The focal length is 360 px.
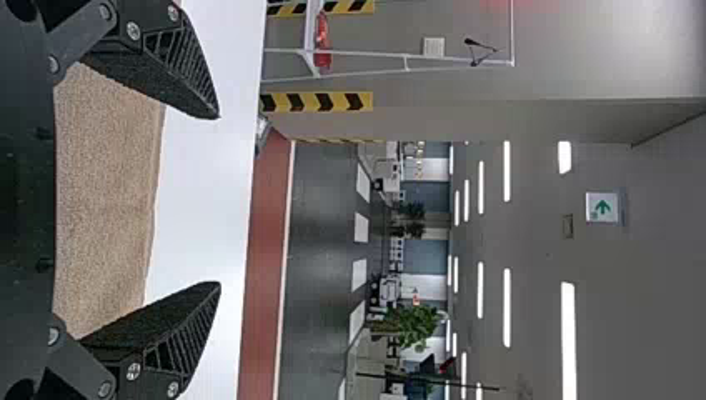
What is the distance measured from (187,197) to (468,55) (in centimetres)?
209.8

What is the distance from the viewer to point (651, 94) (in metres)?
1.951

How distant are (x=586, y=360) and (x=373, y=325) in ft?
17.918

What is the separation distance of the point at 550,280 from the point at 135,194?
15.301ft

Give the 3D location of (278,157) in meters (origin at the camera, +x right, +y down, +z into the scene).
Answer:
(-0.652, -0.336, 2.968)

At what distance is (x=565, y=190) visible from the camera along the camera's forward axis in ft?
12.736

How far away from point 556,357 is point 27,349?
4768 millimetres

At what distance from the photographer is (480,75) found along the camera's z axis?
211.5 centimetres

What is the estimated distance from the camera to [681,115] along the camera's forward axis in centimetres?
212.5

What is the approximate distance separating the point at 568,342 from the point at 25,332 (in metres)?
4.322

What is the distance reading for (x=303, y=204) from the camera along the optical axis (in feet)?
11.951

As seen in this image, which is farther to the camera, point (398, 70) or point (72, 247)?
point (398, 70)

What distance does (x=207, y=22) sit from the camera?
454mm

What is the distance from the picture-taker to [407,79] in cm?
218.1

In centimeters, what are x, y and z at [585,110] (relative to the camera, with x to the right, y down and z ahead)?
(136.0, -52.5, 215.0)

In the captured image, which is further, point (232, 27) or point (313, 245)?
point (313, 245)

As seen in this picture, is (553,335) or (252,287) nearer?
(252,287)

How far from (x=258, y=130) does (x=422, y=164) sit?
9087 mm

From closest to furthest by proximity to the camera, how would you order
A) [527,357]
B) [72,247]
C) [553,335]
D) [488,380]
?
[72,247] → [553,335] → [527,357] → [488,380]

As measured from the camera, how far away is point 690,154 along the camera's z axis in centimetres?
212.7

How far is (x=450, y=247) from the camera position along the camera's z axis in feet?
34.484

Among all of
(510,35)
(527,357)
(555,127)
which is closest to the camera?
(510,35)

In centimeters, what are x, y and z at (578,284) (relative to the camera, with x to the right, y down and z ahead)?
(213.3, 83.0, 347.6)
